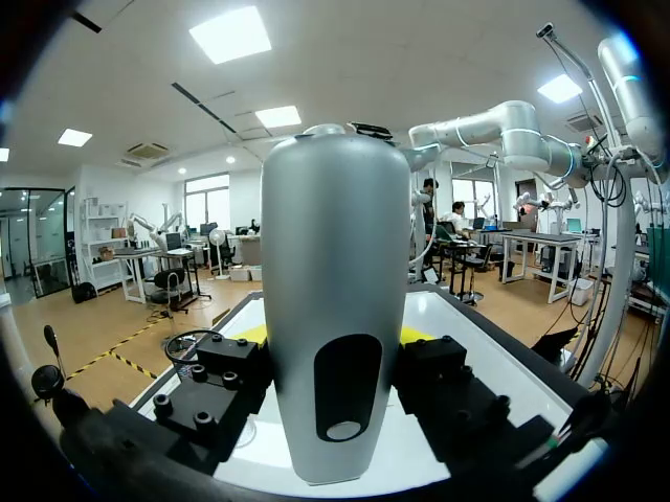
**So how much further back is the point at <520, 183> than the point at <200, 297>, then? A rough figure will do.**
About 1.5 metres

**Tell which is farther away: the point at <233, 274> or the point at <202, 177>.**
The point at <202, 177>

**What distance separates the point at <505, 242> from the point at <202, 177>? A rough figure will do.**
About 7.0 metres

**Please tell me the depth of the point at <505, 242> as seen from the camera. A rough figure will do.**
About 2.6 metres

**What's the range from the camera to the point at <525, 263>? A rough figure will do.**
About 2.6 metres

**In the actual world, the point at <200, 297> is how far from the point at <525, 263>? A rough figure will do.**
About 5.1 metres

